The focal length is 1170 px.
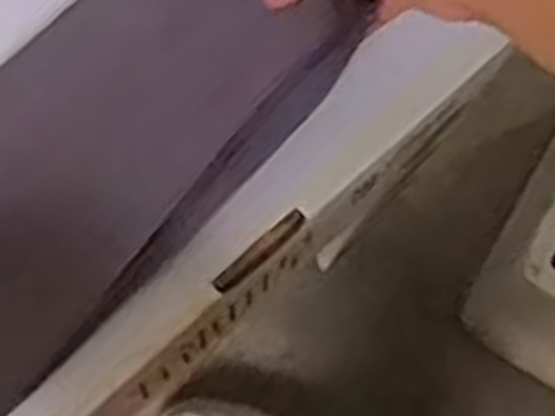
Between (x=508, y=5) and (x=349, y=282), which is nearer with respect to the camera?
(x=508, y=5)

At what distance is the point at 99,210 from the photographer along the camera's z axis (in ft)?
2.088

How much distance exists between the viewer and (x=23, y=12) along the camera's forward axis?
661 mm

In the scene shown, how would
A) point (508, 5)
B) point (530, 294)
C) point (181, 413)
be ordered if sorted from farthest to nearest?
point (181, 413), point (530, 294), point (508, 5)

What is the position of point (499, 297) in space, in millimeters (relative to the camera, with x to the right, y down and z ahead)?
(160, 65, 865)

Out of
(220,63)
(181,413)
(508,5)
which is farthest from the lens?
(181,413)

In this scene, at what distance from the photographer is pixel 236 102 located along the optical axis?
632 mm

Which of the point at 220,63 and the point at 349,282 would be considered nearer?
the point at 220,63

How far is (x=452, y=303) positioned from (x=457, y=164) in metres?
0.119

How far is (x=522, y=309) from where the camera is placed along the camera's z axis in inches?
33.59

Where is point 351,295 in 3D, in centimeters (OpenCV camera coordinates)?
(6.1, 7.4, 99.0)

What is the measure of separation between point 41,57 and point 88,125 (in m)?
0.045

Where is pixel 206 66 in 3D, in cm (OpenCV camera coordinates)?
(-3.8, -7.6, 62.7)

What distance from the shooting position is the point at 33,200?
2.062ft

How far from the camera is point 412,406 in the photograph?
39.85 inches

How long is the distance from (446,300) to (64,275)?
45.0cm

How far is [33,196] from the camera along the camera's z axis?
628 mm

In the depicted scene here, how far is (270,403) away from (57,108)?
449mm

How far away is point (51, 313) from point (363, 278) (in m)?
0.408

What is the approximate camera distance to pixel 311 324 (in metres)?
0.978

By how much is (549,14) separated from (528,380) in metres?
0.533

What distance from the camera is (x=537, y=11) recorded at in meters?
0.534
